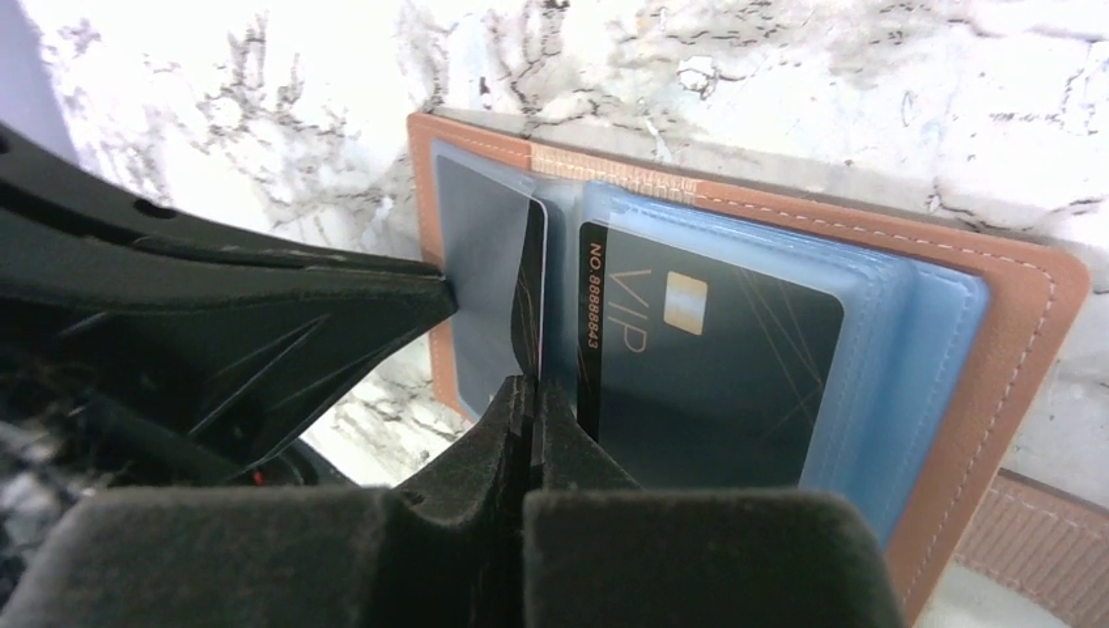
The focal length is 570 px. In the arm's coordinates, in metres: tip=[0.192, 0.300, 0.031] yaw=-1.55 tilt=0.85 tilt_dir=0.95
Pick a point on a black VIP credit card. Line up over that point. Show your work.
Black VIP credit card: pixel (706, 336)
Where the gripper would land: (581, 365)
Offset right in the picture ≈ 0.043 m
Offset up in the picture ≈ 0.026 m
Picture right, in the arm's axes = (cos(yaw), sin(yaw)) = (cos(-1.55), sin(-1.55)) = (0.021, -1.000)
Picture up, in the arm's axes = (-sin(yaw), cos(yaw)) = (1.000, 0.021)
Move = offset right · picture right + offset up · picture up = 0.043 · (0.021, -1.000) + 0.026 · (1.000, 0.021) = (0.027, -0.042) m
Goal = tip + move = (0.192, 0.300) + (0.027, -0.042) = (0.219, 0.258) m
Distance to move = √(0.027² + (-0.042)²) = 0.050 m
Already lined up (within 0.02 m)? 0.050 ≥ 0.02, so no
